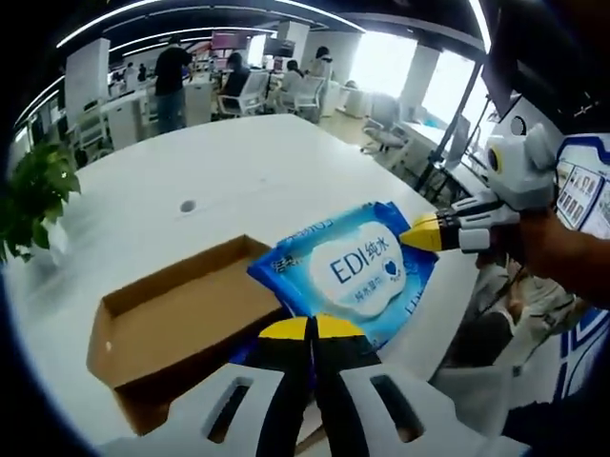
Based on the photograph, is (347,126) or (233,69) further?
(347,126)

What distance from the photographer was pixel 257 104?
7.446 ft

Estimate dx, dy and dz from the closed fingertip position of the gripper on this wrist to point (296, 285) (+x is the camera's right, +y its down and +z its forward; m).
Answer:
(-0.008, -0.013, 0.002)

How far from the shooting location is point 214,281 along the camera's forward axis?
0.933ft

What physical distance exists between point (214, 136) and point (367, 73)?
16.398 feet

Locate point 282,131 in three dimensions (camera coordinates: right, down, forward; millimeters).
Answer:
(-133, -421, 817)

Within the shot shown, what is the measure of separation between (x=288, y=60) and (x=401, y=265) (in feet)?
13.03

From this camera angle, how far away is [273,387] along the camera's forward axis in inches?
1.91

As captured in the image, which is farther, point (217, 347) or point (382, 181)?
point (382, 181)

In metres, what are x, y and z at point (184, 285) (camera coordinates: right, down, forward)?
(-0.210, 0.096, 0.272)

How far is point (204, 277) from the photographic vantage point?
29.3cm

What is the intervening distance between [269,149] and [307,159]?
0.14 metres

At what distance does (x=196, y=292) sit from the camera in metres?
0.26

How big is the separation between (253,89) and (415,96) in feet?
12.03

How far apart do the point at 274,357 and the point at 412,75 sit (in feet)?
17.49

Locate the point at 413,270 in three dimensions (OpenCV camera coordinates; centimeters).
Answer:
(10.3, 4.5, 18.5)

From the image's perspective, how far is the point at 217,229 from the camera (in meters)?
0.39

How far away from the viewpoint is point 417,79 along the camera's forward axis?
126.87 inches

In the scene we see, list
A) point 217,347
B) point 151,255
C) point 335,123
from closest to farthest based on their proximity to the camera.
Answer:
point 217,347 < point 151,255 < point 335,123

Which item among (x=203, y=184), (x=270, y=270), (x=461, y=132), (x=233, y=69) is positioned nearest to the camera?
(x=270, y=270)

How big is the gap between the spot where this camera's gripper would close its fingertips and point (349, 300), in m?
0.03

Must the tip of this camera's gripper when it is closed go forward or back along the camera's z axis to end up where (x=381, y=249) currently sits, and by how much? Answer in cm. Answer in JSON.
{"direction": "forward", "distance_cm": 5.4}

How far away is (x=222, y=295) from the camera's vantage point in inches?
9.91

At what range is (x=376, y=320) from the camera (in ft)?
0.45

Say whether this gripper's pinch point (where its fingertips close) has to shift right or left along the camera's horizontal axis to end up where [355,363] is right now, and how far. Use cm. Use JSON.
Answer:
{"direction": "right", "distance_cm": 1.9}

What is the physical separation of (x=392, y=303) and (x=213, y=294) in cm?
23.7

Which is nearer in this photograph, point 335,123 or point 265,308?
point 265,308
